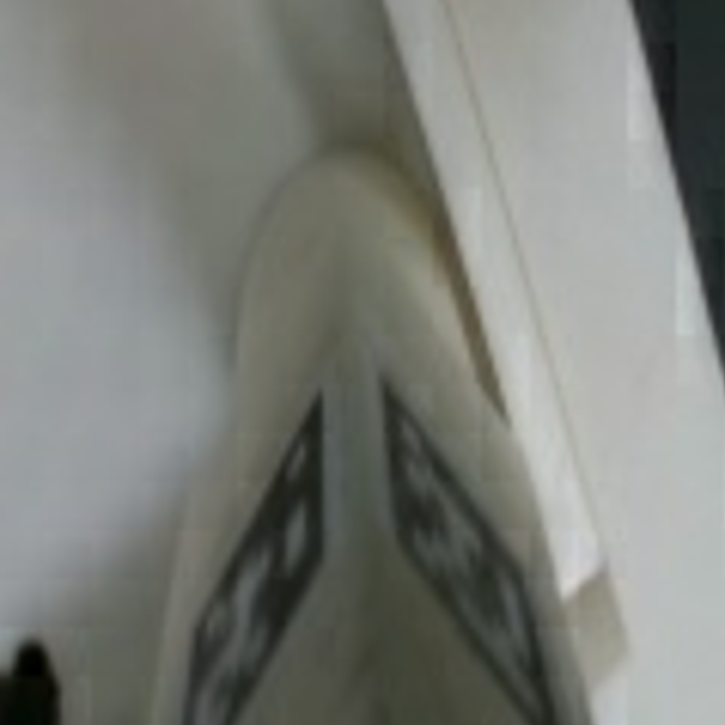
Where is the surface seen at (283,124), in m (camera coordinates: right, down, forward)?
(-0.012, -0.021, 0.148)

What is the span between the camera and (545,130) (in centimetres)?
12.3

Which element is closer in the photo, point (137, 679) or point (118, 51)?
point (118, 51)

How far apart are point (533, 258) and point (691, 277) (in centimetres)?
2.2

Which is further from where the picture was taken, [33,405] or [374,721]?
[33,405]

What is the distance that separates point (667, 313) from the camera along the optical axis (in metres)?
0.130

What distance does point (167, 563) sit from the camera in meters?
0.161

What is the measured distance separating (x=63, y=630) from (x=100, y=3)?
0.193 feet

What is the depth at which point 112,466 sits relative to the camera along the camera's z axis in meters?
0.157

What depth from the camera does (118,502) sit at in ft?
0.519

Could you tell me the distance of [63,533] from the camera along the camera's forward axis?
158 mm

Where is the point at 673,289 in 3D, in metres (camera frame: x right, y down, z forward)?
(0.042, -0.006, 0.130)

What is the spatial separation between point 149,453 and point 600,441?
7.1 centimetres

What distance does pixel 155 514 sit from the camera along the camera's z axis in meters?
0.159

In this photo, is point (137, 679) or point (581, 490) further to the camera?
point (137, 679)

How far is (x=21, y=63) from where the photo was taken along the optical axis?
0.143 metres

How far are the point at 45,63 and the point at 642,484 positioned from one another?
93mm
